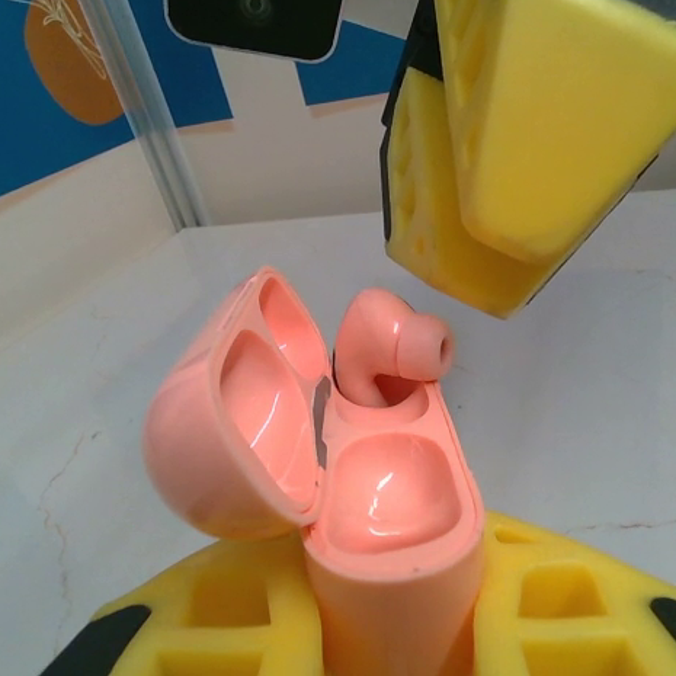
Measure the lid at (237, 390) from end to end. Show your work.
True span ~ 3.5 cm
Endpoints: (228, 537), (245, 282)
Apparent span = sqrt((245 - 228)**2 + (537 - 282)**2) = 256 px
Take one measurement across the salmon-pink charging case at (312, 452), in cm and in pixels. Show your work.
True span ~ 4.7 cm
Endpoints: (199, 336), (470, 614)
Apparent span = sqrt((470 - 199)**2 + (614 - 336)**2) = 388 px
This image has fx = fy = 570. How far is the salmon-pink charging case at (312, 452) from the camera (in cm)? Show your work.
Distance from the camera = focal length * true span / apparent span = 570 * 4.7 / 388 = 6.9 cm
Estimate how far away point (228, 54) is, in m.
0.714
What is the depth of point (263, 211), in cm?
81.9
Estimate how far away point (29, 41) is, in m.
0.637
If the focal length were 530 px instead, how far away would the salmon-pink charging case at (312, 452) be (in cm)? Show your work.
Distance from the camera = focal length * true span / apparent span = 530 * 4.7 / 388 = 6.4 cm
